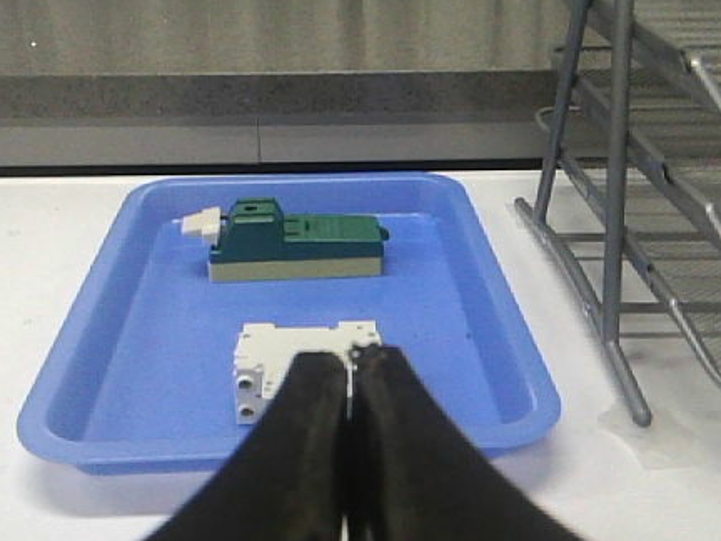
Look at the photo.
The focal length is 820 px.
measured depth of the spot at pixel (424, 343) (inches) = 20
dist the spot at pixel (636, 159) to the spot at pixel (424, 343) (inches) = 6
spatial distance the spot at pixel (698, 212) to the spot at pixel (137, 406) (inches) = 12
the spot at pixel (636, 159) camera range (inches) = 18
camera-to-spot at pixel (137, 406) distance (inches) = 18
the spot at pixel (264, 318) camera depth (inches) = 21
